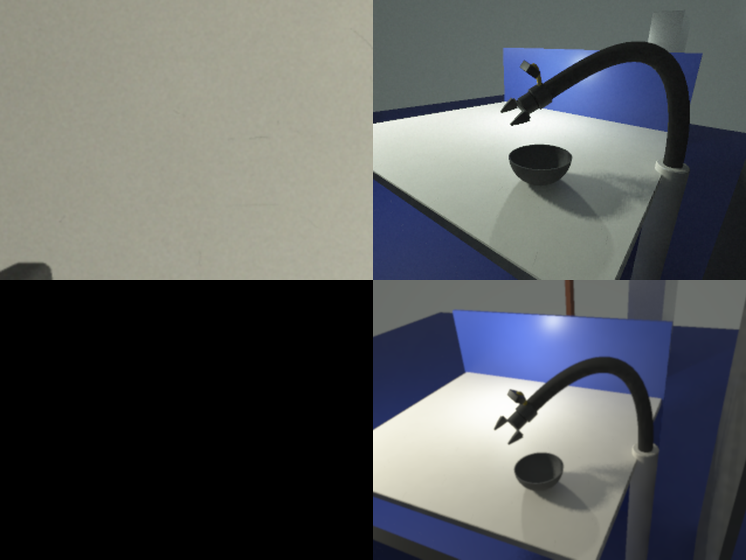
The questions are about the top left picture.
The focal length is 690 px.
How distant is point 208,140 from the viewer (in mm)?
304

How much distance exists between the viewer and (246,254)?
0.275 m

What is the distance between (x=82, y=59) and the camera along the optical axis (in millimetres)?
321

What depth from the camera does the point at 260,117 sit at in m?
0.314
